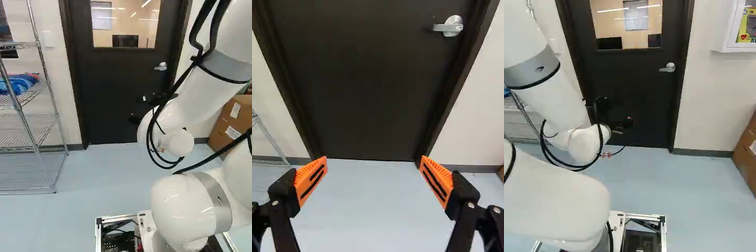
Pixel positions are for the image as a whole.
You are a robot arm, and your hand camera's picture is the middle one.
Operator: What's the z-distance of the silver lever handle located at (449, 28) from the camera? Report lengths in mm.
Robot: The silver lever handle located at (449, 28) sits 565 mm from the camera.
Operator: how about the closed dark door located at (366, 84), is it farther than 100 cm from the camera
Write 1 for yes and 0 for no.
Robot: 0
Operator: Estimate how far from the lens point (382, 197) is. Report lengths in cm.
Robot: The distance from the camera to point (382, 197) is 94.8 cm.
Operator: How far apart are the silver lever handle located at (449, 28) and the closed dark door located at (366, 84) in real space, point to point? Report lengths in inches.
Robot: The silver lever handle located at (449, 28) and the closed dark door located at (366, 84) are 18.1 in apart.
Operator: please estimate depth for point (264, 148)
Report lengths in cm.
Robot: Point (264, 148) sits 104.0 cm from the camera.
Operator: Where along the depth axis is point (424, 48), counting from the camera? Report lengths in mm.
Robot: Seen from the camera, point (424, 48) lies at a depth of 664 mm.
